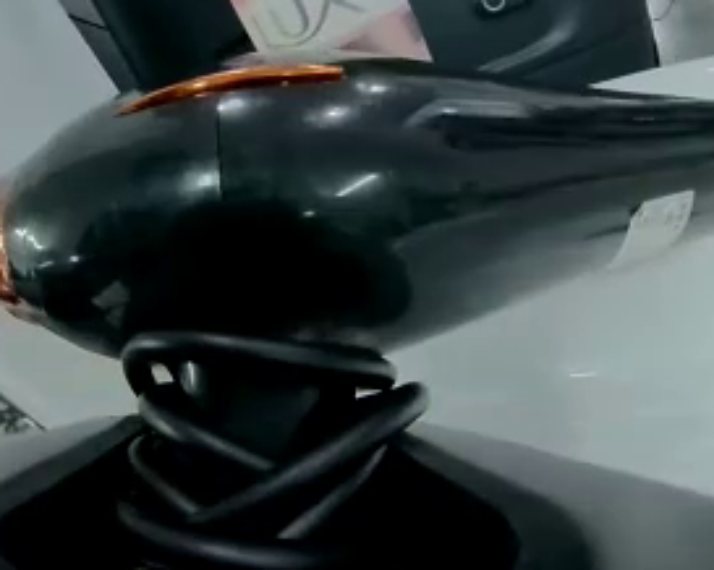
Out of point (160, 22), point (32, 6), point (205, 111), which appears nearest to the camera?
point (205, 111)

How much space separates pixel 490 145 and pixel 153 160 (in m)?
0.079

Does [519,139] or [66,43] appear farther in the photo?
[66,43]

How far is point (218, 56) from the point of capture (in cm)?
32.0

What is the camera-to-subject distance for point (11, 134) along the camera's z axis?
0.210m

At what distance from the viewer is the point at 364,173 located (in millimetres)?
83

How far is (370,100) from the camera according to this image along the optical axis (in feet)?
0.278

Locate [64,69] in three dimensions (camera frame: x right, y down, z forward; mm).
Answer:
(-245, -182, 243)

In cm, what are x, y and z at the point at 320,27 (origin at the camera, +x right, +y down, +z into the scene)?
(-1.0, -9.6, 12.9)

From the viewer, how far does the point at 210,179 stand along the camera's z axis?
0.250ft

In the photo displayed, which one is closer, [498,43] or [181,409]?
[181,409]

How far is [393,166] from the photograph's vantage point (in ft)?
0.276

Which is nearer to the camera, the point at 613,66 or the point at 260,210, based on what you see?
the point at 260,210

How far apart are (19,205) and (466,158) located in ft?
0.375

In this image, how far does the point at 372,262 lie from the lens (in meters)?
0.090

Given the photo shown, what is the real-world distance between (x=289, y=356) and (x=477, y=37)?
339 millimetres

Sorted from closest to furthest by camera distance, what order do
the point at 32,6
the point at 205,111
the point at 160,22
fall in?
the point at 205,111
the point at 32,6
the point at 160,22

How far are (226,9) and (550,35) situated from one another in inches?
11.56

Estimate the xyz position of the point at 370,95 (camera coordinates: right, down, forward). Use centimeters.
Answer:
(0.4, -4.3, 8.5)

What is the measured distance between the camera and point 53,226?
7.7 centimetres

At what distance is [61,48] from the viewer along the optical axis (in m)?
0.238

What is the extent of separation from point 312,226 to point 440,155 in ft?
0.109

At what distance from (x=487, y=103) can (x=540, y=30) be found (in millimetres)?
302
